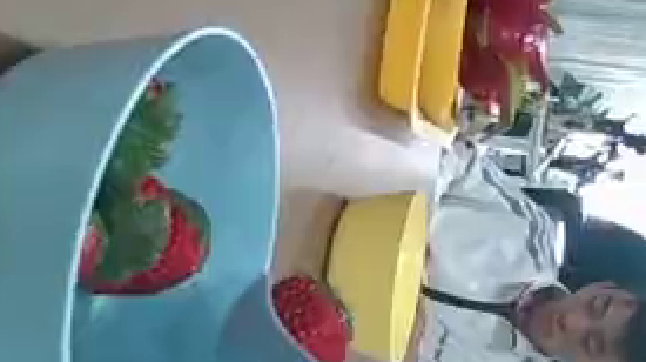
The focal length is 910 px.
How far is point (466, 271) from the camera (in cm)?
167.8
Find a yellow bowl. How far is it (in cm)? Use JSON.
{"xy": [374, 269], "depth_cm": 55.5}
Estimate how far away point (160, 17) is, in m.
0.302
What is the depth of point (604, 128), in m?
5.725
